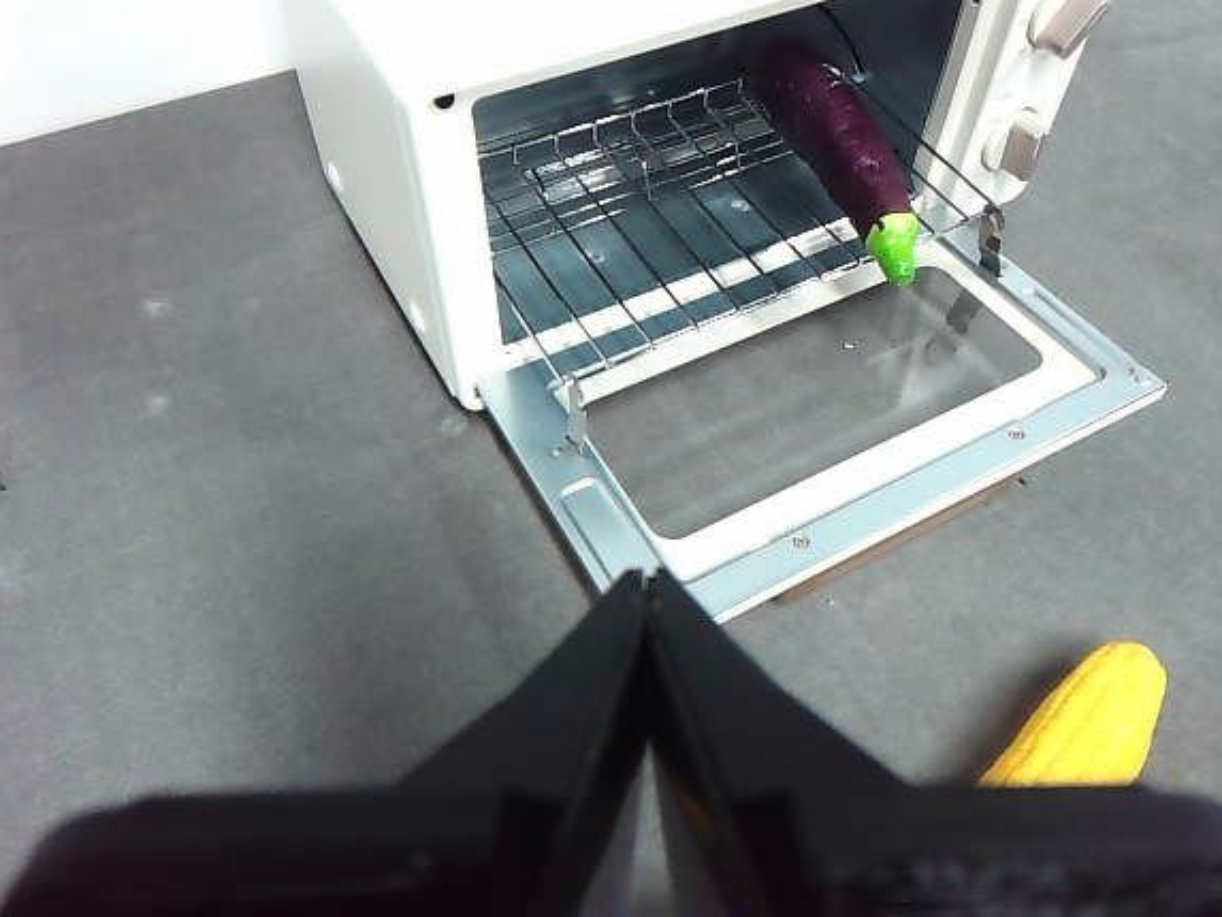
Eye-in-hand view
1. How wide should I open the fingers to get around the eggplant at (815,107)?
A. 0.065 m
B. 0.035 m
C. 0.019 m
B.
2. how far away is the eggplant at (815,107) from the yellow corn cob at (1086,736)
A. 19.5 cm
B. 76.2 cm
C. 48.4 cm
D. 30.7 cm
D.
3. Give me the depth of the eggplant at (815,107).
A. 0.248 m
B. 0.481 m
B.
